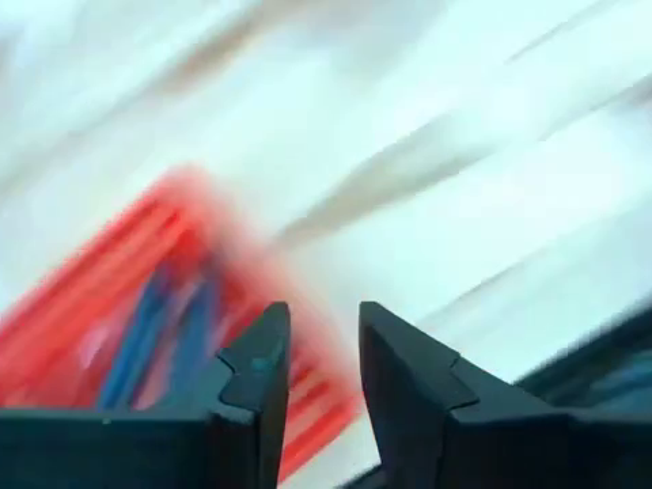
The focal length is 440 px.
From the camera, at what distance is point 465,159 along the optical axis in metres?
0.212

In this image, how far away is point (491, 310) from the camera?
0.707 feet

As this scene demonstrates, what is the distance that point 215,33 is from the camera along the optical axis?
20.5cm

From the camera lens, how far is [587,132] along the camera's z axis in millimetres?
214

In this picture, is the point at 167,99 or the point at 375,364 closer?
the point at 375,364

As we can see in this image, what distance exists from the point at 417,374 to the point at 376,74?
172 mm

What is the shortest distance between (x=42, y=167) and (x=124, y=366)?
0.105 meters

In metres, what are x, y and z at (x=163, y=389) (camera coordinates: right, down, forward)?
(-0.077, 0.069, 0.202)

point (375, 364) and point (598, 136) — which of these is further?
point (598, 136)

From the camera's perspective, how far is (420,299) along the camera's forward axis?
21.4cm

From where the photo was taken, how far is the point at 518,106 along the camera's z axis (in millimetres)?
212

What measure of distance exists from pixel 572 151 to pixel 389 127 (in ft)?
0.281

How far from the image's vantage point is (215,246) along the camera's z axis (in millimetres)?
208

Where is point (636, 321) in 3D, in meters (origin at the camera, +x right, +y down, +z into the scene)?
(0.145, 0.036, 0.218)

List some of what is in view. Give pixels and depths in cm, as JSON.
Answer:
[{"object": "red basket", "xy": [109, 352], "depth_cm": 19.9}, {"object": "blue crayons", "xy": [155, 338], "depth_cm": 20.0}]

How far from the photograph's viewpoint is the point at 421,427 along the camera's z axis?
0.223 ft

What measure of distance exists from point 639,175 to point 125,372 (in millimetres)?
257

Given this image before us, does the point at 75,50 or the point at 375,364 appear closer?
the point at 375,364
